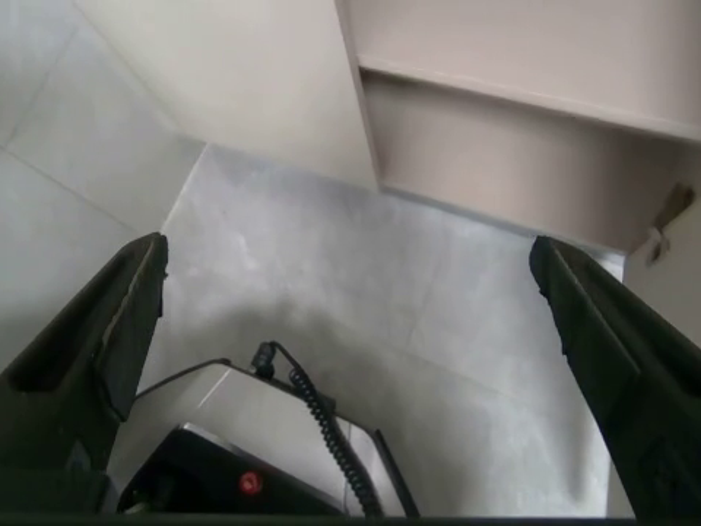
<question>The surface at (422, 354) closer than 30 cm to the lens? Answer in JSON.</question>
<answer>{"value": false}</answer>
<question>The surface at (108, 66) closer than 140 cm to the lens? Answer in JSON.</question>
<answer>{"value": true}</answer>
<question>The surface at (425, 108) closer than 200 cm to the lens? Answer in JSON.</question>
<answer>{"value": true}</answer>
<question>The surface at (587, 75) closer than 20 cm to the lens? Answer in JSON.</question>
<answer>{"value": false}</answer>
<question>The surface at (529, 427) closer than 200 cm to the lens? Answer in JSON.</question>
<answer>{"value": true}</answer>
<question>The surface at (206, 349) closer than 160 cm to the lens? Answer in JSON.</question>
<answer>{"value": true}</answer>
